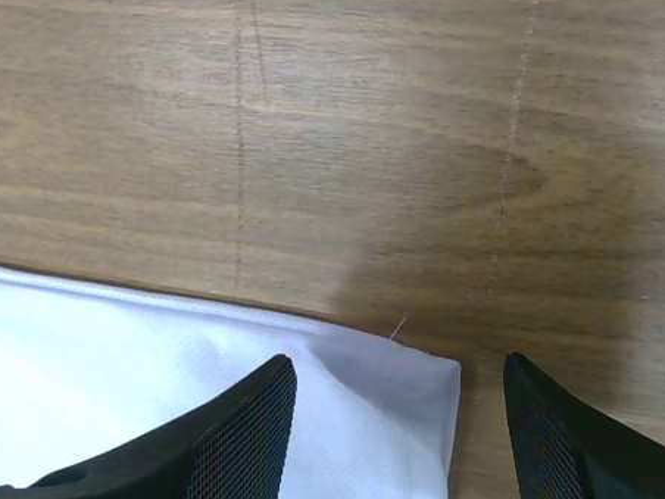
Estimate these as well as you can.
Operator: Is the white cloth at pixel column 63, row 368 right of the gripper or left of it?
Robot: left
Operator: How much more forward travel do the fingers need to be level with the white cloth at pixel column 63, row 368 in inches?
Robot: 0.9
